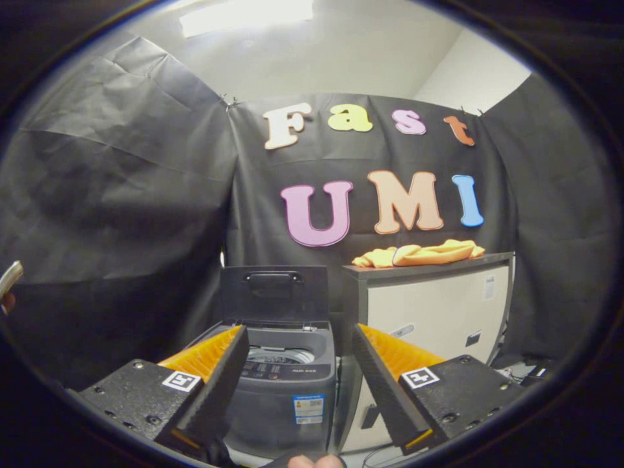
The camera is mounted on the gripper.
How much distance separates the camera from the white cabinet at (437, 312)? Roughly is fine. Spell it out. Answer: Thirty-one centimetres.
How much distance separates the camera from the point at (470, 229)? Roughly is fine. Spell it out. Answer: Eighty centimetres.
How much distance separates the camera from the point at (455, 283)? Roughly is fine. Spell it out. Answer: Thirty-one centimetres.
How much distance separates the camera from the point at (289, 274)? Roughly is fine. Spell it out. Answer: Sixty-one centimetres.
